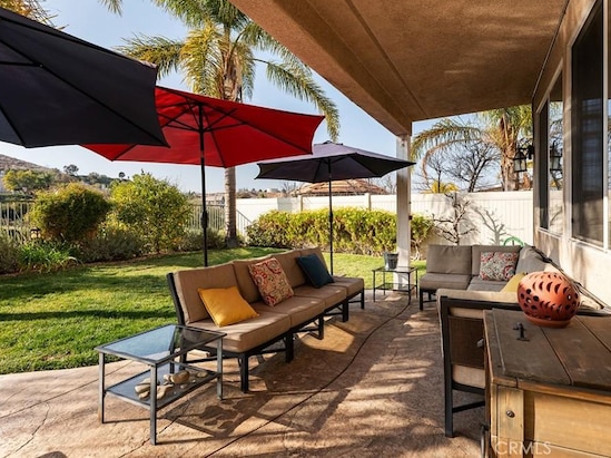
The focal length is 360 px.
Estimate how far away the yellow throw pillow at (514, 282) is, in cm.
308.8
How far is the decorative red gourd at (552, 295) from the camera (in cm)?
169.1
